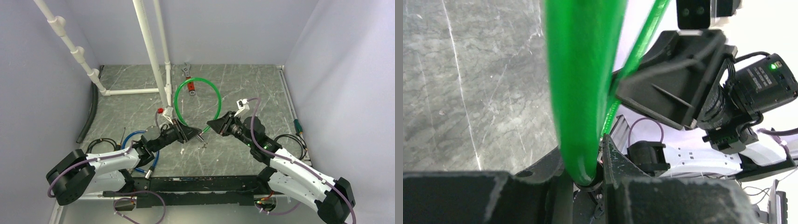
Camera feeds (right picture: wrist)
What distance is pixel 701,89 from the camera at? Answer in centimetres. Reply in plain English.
Somewhere near 18.9 cm.
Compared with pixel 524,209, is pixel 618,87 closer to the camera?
No.
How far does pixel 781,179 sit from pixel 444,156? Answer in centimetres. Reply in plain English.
It comes to 86.2 cm.
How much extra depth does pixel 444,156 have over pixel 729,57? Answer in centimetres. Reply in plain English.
About 3.2 cm further away.
